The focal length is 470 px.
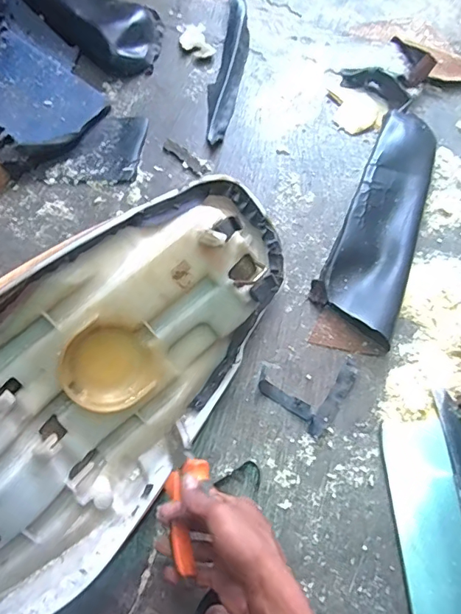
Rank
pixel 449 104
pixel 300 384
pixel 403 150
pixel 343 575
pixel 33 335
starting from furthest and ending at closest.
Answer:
1. pixel 449 104
2. pixel 403 150
3. pixel 300 384
4. pixel 343 575
5. pixel 33 335

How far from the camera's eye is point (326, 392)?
0.590 m

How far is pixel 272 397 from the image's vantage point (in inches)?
22.96

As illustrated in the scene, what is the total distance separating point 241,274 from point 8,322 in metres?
0.246

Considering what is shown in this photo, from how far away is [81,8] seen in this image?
74.7 centimetres

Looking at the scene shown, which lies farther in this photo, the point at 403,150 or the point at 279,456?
the point at 403,150

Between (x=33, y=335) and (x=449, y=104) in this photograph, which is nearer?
(x=33, y=335)

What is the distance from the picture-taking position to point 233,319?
540 millimetres

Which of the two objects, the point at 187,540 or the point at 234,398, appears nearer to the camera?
the point at 187,540

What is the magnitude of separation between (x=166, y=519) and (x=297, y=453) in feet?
0.577

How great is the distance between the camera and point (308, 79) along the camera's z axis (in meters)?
0.775

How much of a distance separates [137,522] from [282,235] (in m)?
0.408

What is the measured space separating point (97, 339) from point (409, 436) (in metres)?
0.509

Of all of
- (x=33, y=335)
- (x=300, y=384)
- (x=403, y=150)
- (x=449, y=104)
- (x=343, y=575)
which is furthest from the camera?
(x=449, y=104)

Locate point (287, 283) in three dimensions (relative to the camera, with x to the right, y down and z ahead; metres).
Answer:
(0.078, -0.032, 0.644)

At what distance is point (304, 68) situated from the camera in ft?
2.569

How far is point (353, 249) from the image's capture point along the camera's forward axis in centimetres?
62.9

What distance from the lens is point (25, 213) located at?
2.233ft

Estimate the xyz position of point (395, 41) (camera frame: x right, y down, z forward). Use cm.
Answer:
(28.1, -45.2, 80.7)

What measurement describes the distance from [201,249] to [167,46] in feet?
1.573

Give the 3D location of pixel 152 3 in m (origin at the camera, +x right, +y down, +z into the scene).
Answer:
(-0.140, -0.547, 0.853)

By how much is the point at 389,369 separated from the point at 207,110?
1.588ft

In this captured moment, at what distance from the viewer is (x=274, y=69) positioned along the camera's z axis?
780 mm
